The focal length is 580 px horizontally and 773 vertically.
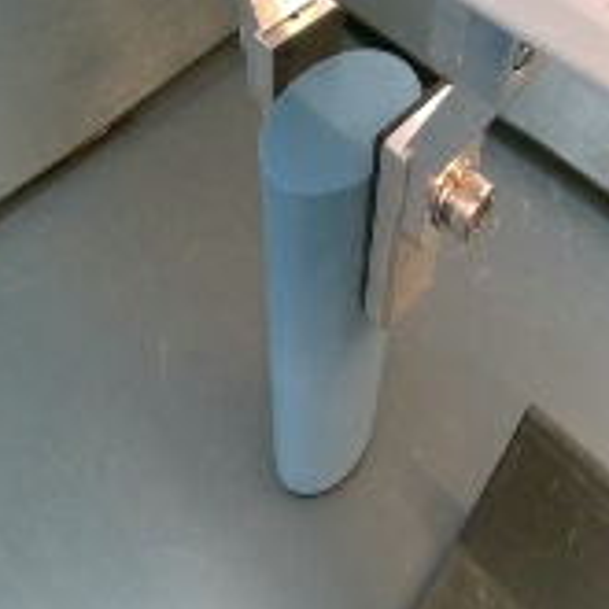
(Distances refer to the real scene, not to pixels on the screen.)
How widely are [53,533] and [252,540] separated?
65 mm

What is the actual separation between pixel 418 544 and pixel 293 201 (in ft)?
0.357

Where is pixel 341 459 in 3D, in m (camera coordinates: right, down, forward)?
(0.012, 0.038, 0.184)

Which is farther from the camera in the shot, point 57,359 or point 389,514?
point 57,359

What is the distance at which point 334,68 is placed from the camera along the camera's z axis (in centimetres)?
13.6

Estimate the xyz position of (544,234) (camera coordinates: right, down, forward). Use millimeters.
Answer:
(107, -23, 259)

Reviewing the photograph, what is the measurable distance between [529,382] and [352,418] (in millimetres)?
87

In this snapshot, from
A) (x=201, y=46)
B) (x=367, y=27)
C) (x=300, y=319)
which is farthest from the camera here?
(x=367, y=27)

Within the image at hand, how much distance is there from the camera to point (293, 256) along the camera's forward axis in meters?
0.130

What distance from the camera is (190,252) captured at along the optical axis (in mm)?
247

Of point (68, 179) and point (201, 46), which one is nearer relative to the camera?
point (68, 179)

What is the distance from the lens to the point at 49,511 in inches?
7.46

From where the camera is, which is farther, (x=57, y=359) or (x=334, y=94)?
(x=57, y=359)

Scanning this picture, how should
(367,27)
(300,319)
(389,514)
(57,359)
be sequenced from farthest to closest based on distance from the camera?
(367,27) → (57,359) → (389,514) → (300,319)

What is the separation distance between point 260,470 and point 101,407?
0.201 feet

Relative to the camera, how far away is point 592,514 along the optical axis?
163mm

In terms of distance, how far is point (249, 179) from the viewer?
27.0 cm

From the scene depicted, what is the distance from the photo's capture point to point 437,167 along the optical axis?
0.365ft

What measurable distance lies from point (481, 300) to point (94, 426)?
0.513 feet

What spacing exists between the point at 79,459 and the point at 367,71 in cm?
13.8

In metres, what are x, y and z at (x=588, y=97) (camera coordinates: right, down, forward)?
(0.129, -0.070, 0.266)

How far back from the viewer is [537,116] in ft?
0.908

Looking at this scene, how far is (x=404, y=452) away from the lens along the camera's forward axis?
20.5 cm
